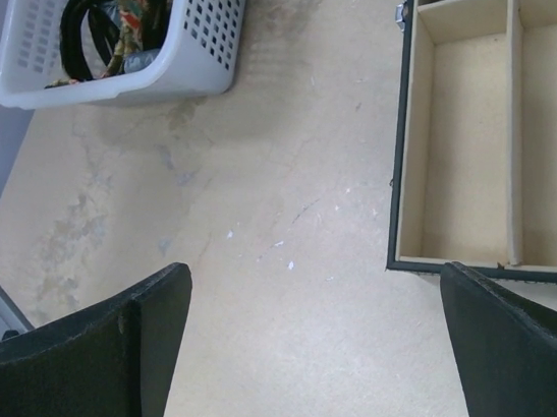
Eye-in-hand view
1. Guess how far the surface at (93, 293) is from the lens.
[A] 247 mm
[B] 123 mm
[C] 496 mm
C
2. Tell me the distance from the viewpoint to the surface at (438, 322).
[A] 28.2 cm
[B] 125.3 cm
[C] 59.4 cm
A
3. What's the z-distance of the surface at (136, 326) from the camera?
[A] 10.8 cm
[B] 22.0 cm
A
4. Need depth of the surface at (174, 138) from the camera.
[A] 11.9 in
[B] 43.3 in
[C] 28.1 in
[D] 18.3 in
D
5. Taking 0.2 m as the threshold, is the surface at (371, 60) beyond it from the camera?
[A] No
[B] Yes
B
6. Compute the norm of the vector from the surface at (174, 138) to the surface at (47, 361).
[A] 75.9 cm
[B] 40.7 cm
B
